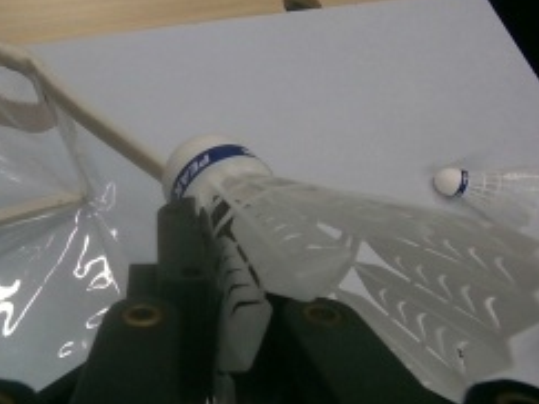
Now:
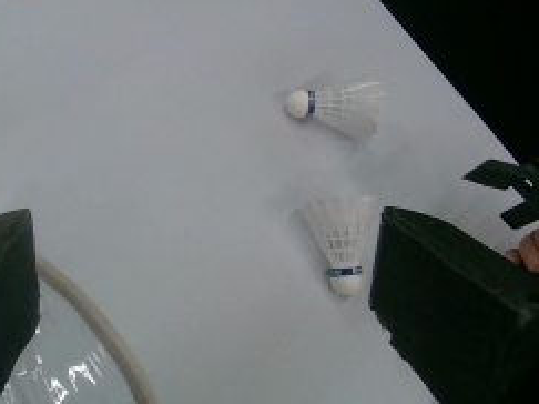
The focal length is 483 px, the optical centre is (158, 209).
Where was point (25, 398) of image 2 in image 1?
hidden
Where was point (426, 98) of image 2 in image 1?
out of view
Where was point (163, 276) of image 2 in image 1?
hidden
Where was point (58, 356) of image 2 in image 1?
hidden
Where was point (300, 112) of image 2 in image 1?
[450, 189]
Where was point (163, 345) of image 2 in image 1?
hidden
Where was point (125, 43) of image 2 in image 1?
[292, 94]
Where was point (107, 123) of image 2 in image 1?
[266, 164]
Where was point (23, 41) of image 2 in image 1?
[205, 78]
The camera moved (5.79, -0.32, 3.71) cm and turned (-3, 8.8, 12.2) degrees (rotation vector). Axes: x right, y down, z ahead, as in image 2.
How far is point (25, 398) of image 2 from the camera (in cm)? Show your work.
In image 1: hidden, so can't triangulate
Estimated depth ≈ 30.0 cm
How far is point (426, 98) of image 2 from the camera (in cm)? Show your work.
In image 1: out of view, so can't triangulate
Estimated depth ≈ 52.7 cm
